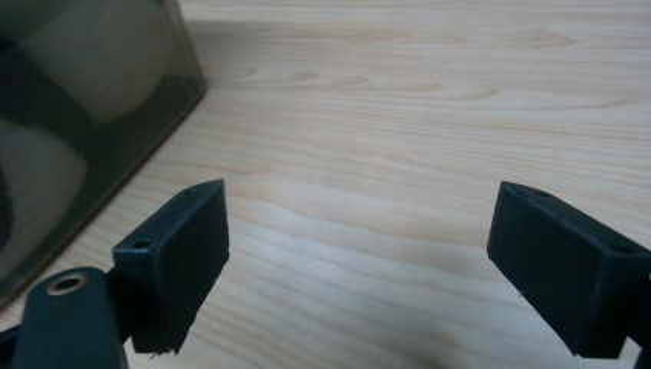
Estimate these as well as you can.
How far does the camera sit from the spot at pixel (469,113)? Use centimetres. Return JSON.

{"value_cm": 19.1}

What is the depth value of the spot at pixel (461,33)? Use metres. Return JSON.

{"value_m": 0.245}

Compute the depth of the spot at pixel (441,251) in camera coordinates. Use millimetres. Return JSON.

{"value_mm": 140}

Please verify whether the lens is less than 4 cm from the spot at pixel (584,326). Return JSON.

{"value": false}

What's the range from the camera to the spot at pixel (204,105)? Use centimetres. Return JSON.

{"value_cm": 23.4}

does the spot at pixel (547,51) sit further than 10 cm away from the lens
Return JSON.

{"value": true}

